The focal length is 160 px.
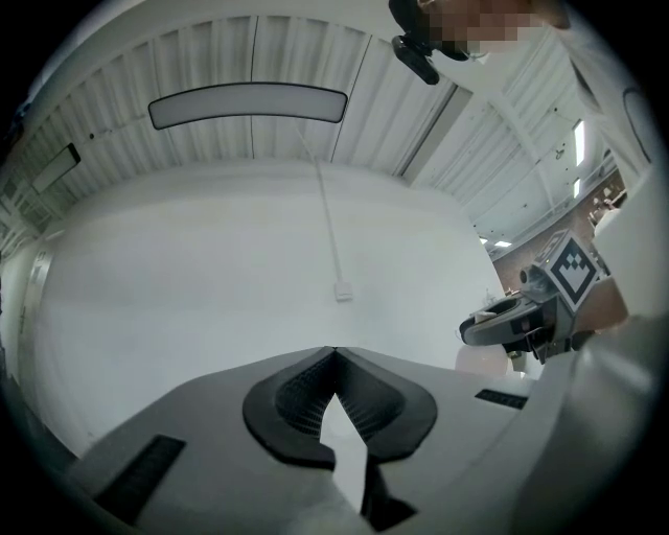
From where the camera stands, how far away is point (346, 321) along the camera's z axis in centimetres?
76.3

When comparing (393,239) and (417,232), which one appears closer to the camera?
(393,239)

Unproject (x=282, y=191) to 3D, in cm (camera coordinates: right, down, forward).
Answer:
(-37.6, -55.1, 104.6)

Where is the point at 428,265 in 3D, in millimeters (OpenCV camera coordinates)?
(697, -13, 1080)

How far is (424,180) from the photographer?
1.690 meters

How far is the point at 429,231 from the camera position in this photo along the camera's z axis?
4.201ft

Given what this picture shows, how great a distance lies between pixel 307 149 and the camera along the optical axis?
1.163 meters

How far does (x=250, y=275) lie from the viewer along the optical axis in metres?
0.741

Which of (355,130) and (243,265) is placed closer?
(243,265)

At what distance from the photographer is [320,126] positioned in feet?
3.412

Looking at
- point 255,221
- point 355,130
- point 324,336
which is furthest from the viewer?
point 355,130

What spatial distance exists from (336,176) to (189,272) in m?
1.302

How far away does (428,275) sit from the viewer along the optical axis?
1.039 m

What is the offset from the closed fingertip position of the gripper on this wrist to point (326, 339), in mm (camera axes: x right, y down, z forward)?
(-46, 283, 592)

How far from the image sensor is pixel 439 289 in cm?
101.1

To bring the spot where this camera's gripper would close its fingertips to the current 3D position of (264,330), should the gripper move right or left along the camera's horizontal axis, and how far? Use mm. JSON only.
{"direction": "left", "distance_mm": 323}

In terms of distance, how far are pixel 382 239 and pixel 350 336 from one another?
68.0cm

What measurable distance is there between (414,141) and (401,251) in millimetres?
1187

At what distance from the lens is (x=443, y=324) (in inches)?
35.28

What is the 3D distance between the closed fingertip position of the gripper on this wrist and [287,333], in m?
0.652

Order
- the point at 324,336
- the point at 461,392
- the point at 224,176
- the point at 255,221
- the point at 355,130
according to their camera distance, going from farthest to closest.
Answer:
the point at 355,130, the point at 224,176, the point at 255,221, the point at 324,336, the point at 461,392

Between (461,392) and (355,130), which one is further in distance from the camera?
(355,130)

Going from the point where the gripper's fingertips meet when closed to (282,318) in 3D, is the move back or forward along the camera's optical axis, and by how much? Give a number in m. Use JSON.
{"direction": "forward", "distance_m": 0.586}

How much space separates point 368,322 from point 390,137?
159.3 centimetres

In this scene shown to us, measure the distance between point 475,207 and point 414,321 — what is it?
2.869 metres

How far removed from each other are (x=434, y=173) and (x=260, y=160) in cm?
195.6

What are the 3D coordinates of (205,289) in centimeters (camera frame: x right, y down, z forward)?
(-63.9, 11.0, 64.8)
